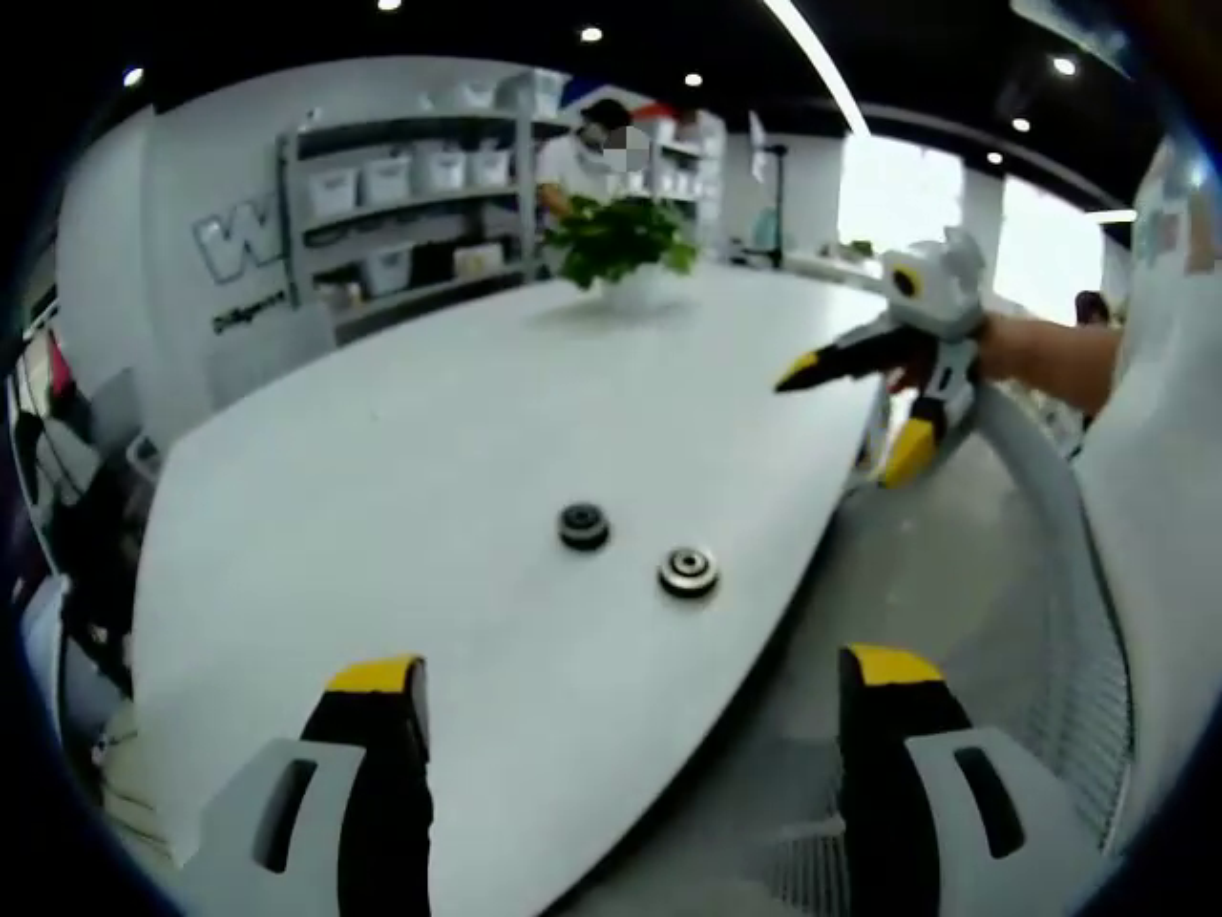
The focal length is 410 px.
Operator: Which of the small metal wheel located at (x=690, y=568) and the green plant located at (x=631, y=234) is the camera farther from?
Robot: green plant
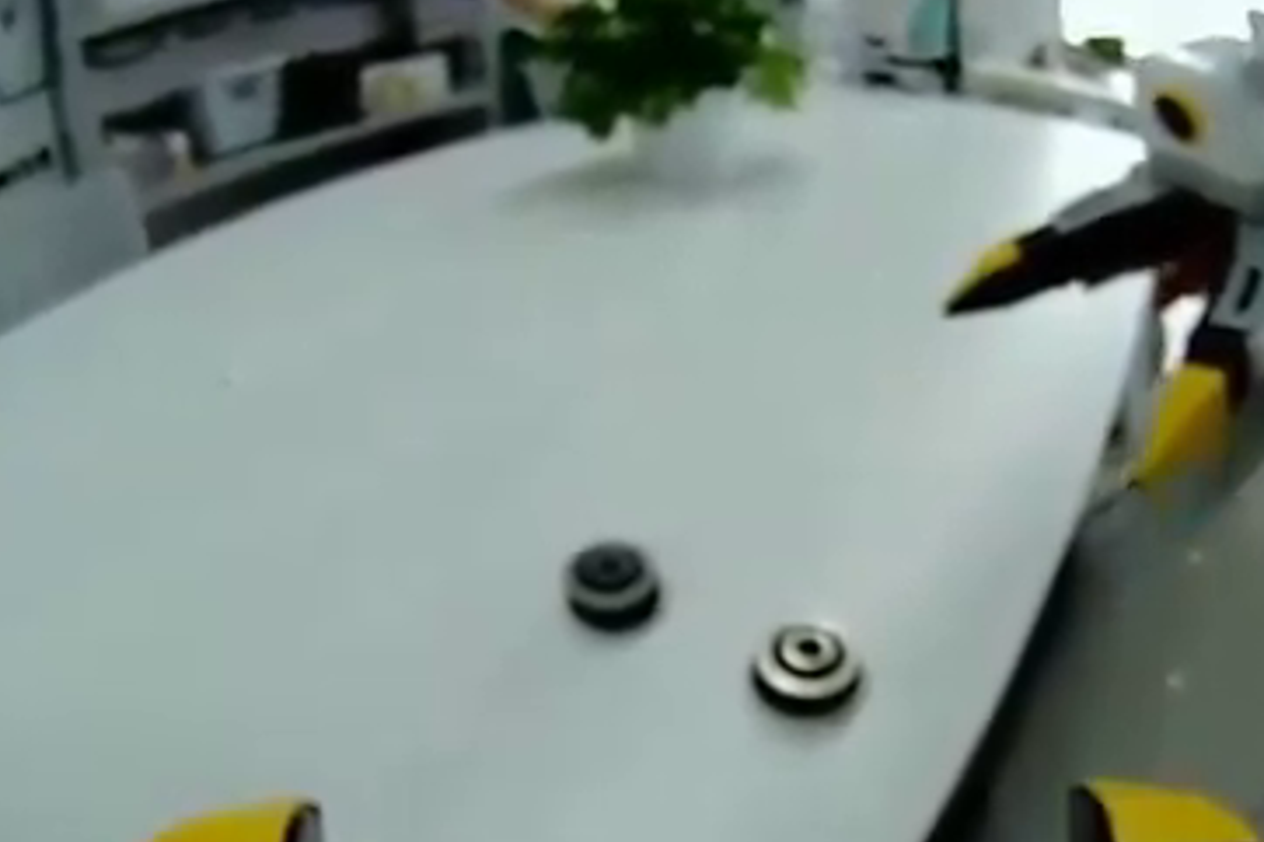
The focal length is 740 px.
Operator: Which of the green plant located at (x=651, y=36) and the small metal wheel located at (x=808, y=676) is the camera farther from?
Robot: green plant
